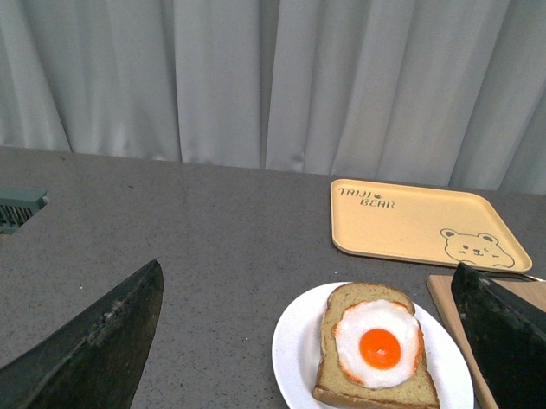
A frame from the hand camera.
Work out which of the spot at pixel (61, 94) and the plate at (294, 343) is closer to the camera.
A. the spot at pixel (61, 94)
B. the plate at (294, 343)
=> B
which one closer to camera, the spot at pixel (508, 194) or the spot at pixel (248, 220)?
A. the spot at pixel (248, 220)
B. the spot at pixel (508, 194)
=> A
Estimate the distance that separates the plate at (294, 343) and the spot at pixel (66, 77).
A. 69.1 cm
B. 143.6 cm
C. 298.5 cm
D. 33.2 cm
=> A
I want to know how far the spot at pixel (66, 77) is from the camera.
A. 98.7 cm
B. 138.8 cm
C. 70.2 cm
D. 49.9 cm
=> C
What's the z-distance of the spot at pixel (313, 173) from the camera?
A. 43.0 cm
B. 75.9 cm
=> B
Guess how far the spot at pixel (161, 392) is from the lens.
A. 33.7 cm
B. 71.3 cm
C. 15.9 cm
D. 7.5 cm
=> A
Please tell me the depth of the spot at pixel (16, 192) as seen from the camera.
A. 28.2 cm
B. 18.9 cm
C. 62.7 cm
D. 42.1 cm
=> C
